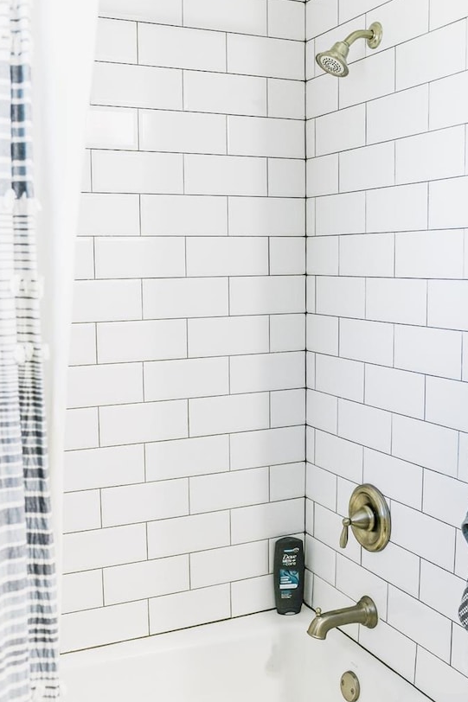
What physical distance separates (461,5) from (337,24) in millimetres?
462

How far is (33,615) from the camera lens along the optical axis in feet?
3.70

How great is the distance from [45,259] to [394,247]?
0.82 metres

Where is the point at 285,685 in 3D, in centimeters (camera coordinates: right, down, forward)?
(14, 88, 192)

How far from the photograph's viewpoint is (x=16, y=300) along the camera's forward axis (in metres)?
1.08

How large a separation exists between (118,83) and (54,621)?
1.20 metres

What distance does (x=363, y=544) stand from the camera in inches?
67.3

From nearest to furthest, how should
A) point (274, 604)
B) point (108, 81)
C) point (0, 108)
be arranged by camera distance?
point (0, 108), point (108, 81), point (274, 604)

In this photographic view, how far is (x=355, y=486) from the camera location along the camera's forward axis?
1787mm

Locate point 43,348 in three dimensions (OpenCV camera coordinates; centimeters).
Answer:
(-28, 0, 109)

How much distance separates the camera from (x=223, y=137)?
184 centimetres

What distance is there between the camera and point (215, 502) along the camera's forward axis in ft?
6.27

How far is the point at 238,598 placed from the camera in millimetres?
1969

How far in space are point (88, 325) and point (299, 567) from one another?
86 cm

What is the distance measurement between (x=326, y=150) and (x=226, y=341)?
0.55 meters

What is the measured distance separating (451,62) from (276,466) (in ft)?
3.56

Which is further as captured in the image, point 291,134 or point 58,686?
point 291,134

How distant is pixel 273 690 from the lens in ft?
6.29

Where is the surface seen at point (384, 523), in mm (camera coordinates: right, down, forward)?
(340, 390, 1648)

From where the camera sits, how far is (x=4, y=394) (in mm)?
1063

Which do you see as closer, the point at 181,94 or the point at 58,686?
the point at 58,686

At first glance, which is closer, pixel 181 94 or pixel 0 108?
pixel 0 108

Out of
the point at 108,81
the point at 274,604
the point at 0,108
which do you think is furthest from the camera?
the point at 274,604
